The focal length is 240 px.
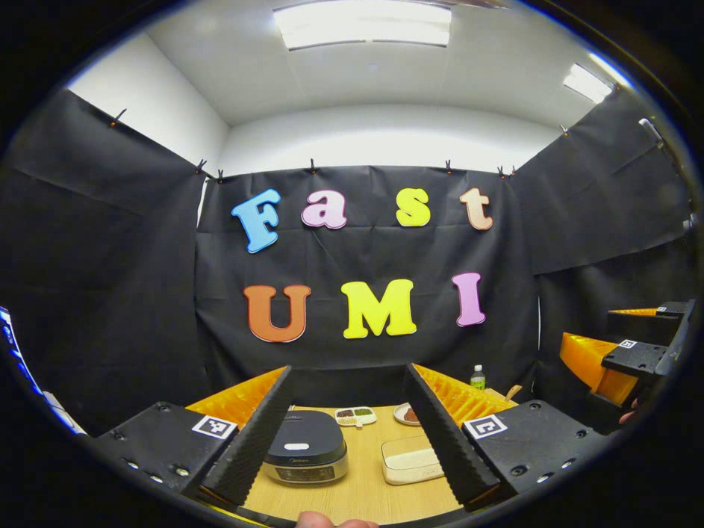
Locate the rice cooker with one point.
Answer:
(304, 455)

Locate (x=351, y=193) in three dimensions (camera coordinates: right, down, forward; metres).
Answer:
(-0.005, -0.413, 1.175)

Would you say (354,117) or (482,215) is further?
(354,117)

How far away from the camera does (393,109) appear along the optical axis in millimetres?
2009

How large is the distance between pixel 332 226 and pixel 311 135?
4.535 feet

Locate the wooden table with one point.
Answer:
[366,494]

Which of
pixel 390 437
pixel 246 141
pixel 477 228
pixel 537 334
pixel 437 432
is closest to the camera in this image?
pixel 437 432

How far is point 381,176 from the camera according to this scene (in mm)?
1201

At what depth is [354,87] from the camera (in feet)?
5.85

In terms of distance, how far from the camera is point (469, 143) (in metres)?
1.82

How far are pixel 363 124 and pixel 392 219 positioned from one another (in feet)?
4.93

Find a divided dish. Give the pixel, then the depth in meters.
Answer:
[355, 416], 0.735 meters

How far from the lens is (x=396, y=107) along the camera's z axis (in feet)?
6.63

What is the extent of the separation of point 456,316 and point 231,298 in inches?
41.96

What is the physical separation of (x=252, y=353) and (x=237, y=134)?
2254 millimetres

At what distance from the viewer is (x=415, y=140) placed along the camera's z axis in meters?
1.87

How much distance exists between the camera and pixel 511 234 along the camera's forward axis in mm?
1057

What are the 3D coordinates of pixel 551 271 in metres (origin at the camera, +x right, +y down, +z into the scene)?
(1.031, 0.042, 0.916)

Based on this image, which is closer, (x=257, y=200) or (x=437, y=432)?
(x=437, y=432)

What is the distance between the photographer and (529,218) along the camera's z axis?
41.29 inches
